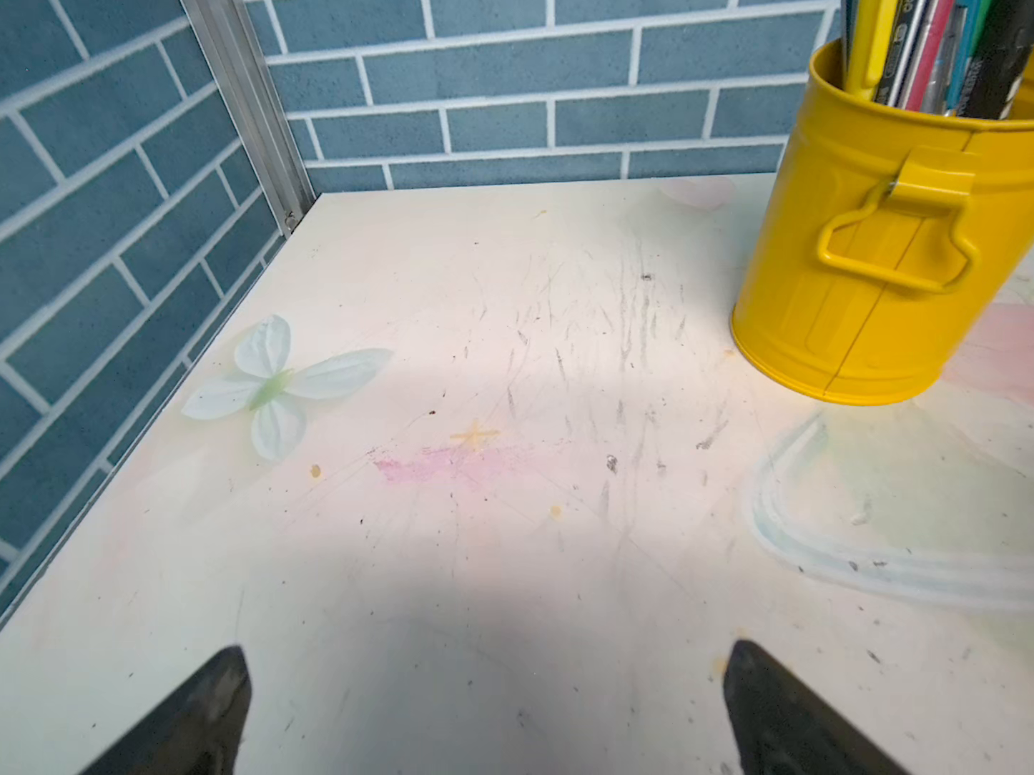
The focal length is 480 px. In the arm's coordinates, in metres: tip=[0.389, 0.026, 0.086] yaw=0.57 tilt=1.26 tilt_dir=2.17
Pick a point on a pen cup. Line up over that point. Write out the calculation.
Pen cup: pixel (913, 204)
Going straight down, the gripper lands at: (511, 742)
Offset right in the picture ≈ 0.142 m
Offset up in the picture ≈ 0.117 m
Picture right, in the arm's axes = (cos(yaw), sin(yaw)) = (cos(0.57), sin(0.57)) = (0.842, 0.540)
Picture up, in the arm's axes = (-sin(yaw), cos(yaw)) = (-0.540, 0.842)
Move = offset right * picture right + offset up * picture up = 0.142 * (0.842, 0.540) + 0.117 * (-0.540, 0.842) = (0.056, 0.175) m
Target = tip + move = (0.389, 0.026) + (0.056, 0.175) = (0.445, 0.201) m
Length of the move = sqrt(0.056^2 + 0.175^2) = 0.184 m
Lined up before moving (within 0.02 m)? 0.184 >= 0.02, so no
